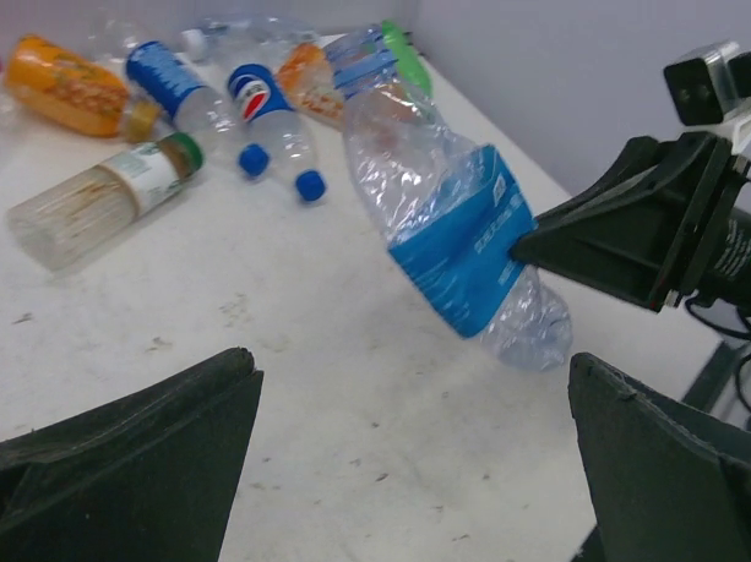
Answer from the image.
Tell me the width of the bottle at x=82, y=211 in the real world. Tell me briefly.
The width across the bottle at x=82, y=211 works out to 5.3 centimetres.
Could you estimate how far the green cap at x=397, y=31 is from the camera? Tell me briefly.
Looking through the camera, the green cap at x=397, y=31 is about 74.6 centimetres away.
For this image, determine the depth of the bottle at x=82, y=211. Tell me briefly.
The depth of the bottle at x=82, y=211 is 41.3 centimetres.
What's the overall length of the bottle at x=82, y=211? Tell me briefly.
The actual length of the bottle at x=82, y=211 is close to 17.0 centimetres.
